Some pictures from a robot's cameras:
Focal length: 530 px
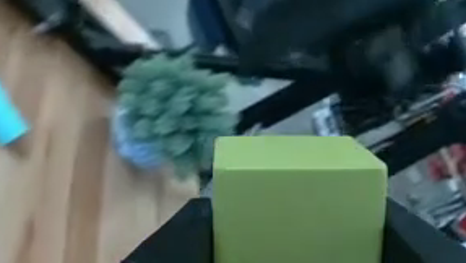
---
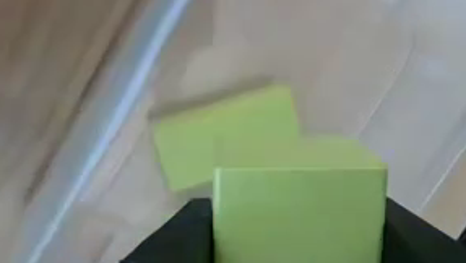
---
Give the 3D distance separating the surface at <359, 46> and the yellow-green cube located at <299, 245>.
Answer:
About 16.6 cm.
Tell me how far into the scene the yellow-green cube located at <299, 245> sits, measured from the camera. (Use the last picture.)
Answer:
About 8.9 cm.
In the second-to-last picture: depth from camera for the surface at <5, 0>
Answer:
About 57.2 cm.
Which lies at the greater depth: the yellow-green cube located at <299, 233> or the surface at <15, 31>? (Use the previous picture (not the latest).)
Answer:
The surface at <15, 31>.
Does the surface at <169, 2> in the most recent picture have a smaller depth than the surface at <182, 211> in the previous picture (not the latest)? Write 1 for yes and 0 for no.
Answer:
0
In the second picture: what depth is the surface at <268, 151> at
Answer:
About 10.2 cm.
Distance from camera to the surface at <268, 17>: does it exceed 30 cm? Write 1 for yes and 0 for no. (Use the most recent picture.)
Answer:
0
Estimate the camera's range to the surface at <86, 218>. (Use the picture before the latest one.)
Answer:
About 52.6 cm.
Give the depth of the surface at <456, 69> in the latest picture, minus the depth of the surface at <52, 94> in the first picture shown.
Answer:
-31.4 cm.
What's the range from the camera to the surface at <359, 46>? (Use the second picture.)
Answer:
About 23.8 cm.
